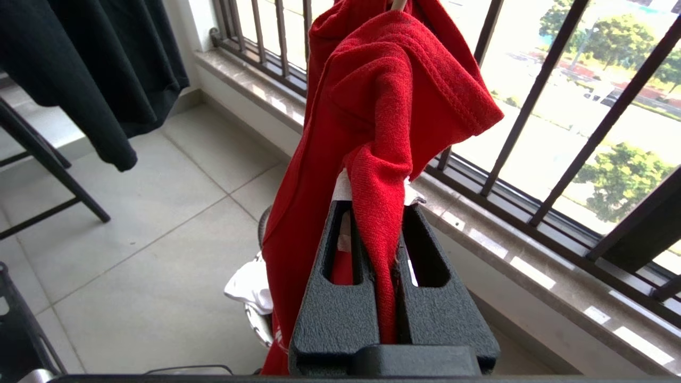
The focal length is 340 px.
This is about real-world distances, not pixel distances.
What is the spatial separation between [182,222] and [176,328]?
0.402m

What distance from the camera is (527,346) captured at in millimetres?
869

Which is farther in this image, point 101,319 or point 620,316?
point 101,319

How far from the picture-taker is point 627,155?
0.652 metres

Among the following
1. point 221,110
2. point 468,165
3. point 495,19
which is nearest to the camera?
point 495,19

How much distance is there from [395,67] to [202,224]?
128.2 centimetres

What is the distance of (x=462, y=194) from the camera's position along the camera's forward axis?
0.882m

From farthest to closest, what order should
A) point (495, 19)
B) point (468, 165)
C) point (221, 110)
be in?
point (221, 110)
point (468, 165)
point (495, 19)

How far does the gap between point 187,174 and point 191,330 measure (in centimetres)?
67.2

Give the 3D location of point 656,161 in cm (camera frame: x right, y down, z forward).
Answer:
(58.5, -6.0, 63.0)

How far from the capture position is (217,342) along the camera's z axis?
99.0 cm

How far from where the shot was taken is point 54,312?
1.046m

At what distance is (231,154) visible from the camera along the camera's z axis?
151.7 centimetres

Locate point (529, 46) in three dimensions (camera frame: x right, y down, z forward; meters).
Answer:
(0.367, -0.288, 0.664)

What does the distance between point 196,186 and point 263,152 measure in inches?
12.55

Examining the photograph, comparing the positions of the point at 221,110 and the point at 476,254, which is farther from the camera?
the point at 221,110

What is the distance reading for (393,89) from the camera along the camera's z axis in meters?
0.107

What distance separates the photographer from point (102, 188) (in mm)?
1385

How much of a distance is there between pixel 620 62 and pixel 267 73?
1046mm

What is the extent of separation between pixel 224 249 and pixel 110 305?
1.223ft

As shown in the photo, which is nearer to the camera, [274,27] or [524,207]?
[524,207]

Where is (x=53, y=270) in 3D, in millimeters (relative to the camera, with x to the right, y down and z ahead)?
(-966, 256, 1139)

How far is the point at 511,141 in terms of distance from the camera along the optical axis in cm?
73.4
